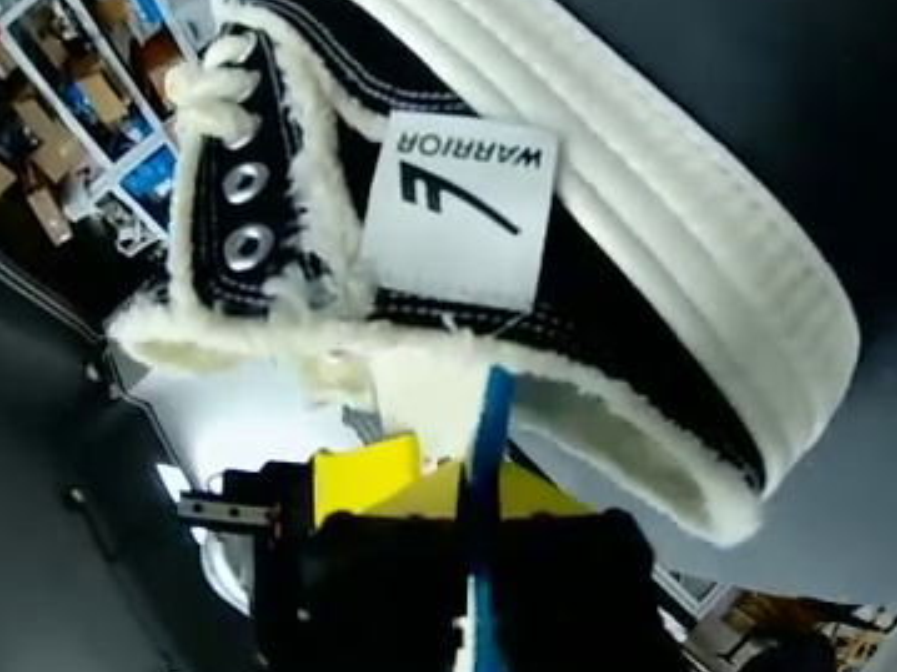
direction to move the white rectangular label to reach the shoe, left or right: right
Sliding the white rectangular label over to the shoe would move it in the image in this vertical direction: down.
